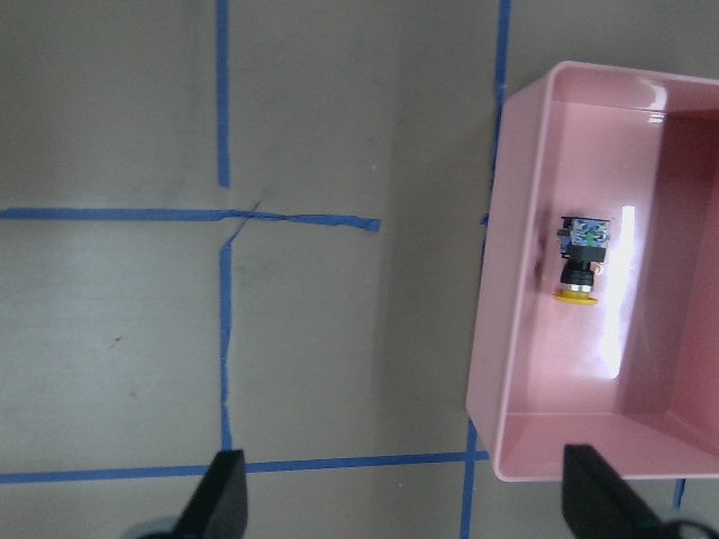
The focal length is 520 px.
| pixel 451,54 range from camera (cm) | 44.5 |
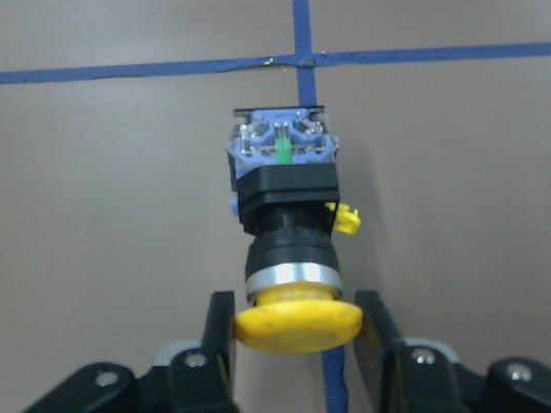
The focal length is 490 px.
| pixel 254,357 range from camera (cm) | 20.3 |
